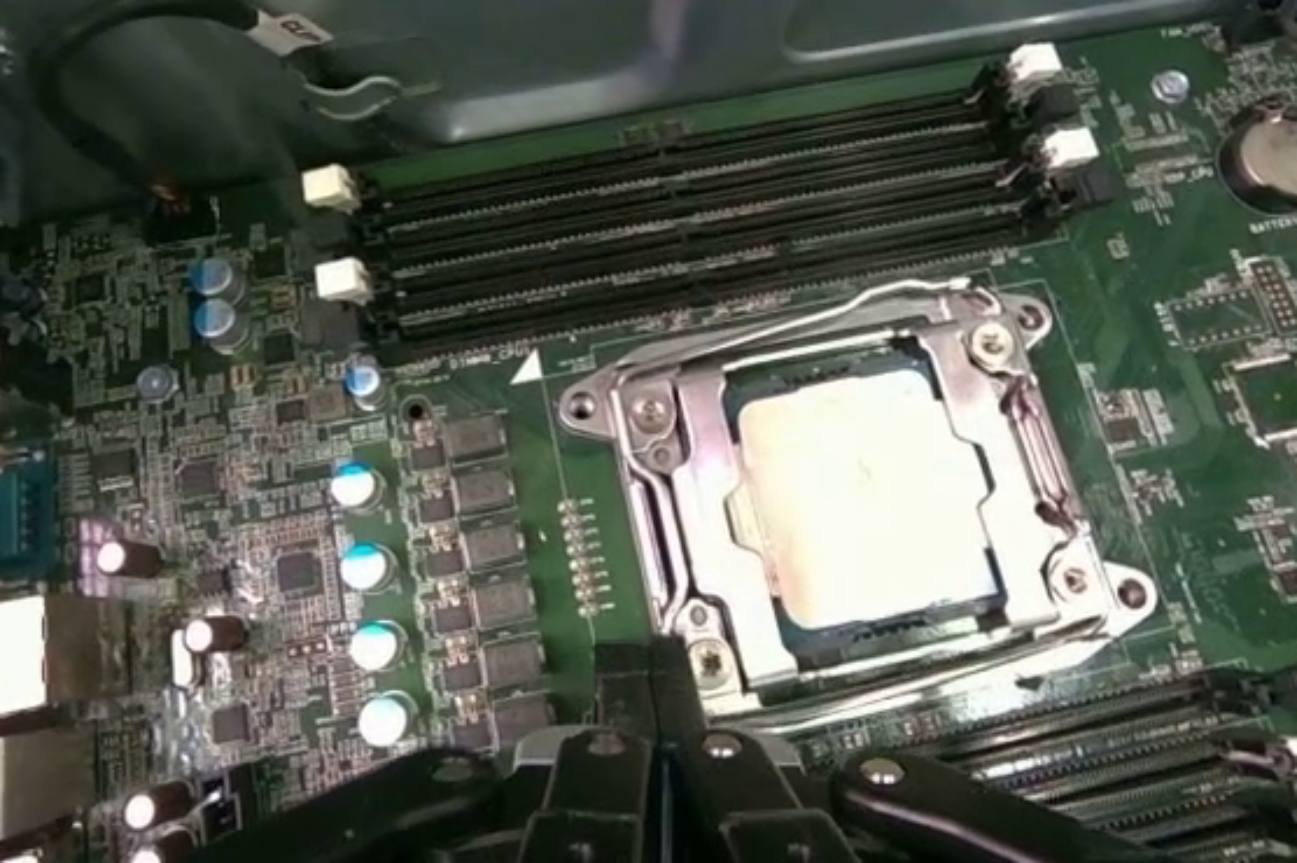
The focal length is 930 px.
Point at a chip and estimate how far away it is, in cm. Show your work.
Pixel: (484, 488)
Edge pixels: (453, 492), (512, 492)
Apparent size = 512 - 453 = 59 px
Real size ~ 1.1 cm
Distance = focal length * real size / apparent size = 930 * 1.1 / 59 = 17.3 cm
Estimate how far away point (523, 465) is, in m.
0.18
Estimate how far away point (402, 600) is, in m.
0.17
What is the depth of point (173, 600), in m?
0.17
